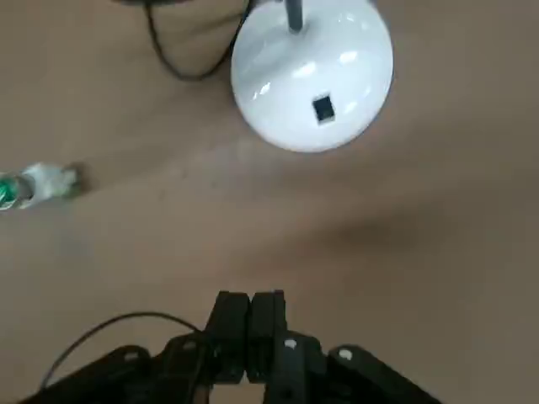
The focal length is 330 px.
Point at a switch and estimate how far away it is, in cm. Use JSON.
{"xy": [324, 107], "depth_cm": 26.6}
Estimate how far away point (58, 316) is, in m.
0.376
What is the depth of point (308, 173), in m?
0.305
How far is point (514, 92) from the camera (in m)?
0.268
